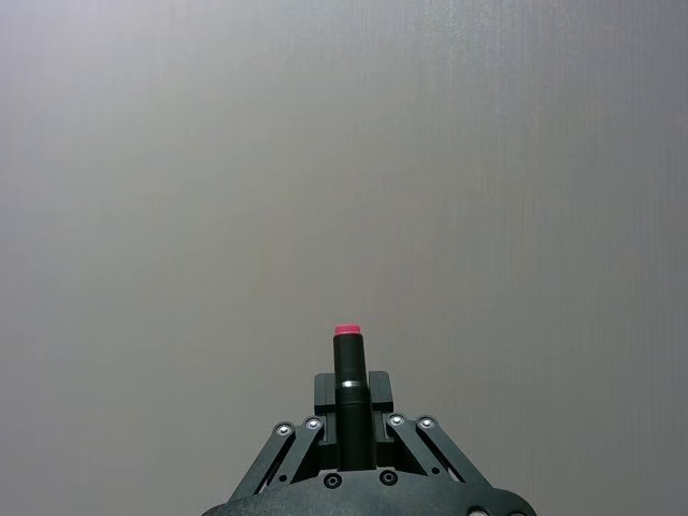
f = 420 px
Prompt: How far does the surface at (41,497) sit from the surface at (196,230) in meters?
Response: 0.258 m

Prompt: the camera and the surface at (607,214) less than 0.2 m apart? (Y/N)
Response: N

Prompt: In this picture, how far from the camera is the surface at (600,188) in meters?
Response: 0.311 m

